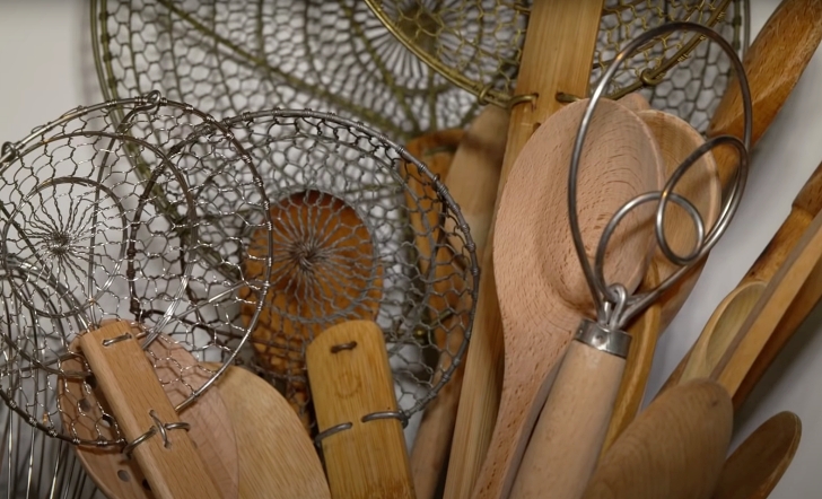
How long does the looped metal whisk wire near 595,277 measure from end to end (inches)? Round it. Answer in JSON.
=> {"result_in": 4}
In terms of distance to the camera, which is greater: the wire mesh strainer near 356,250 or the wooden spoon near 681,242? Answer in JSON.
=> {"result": "wire mesh strainer"}
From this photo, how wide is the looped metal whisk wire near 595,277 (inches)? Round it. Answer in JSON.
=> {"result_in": 2}
